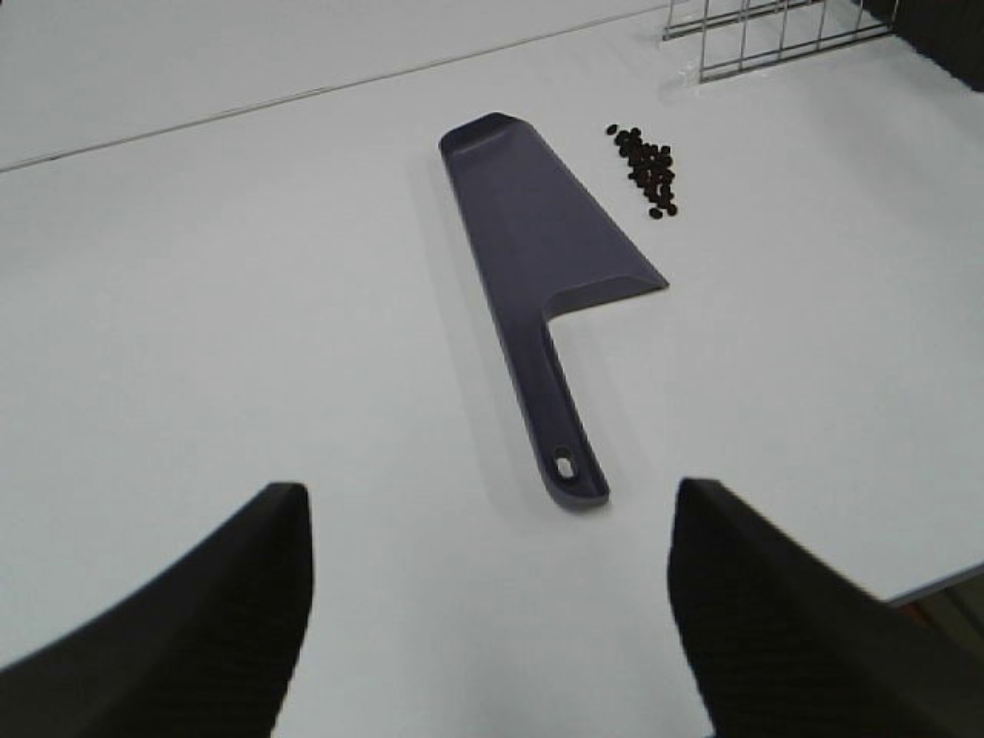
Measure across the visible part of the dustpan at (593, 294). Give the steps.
Actual size ≈ 11.6 cm
Opposite edges: (495, 325), (660, 274)
Size in pixels = √((660 - 495)² + (325 - 274)²) = 173 px
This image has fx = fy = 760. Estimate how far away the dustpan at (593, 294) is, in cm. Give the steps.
Distance = focal length × actual size / size in pixels = 760 × 11.6 / 173 = 51.0 cm
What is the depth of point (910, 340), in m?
0.46
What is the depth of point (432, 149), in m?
0.63
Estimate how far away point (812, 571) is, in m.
0.09
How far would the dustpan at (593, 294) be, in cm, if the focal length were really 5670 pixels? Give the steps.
Distance = focal length × actual size / size in pixels = 5670 × 11.6 / 173 = 380.2 cm
